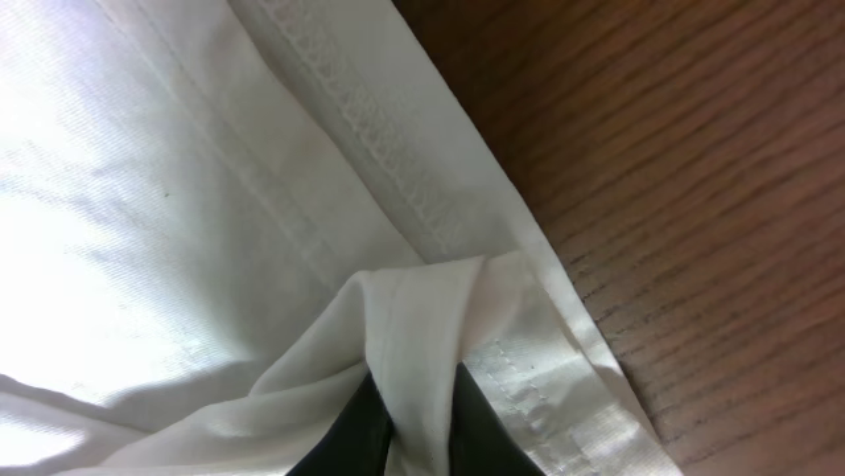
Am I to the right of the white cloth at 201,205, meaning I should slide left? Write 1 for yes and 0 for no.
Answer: 1
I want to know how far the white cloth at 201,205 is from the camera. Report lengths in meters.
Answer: about 0.084 m
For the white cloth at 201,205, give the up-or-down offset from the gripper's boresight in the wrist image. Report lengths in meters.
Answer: up by 0.042 m
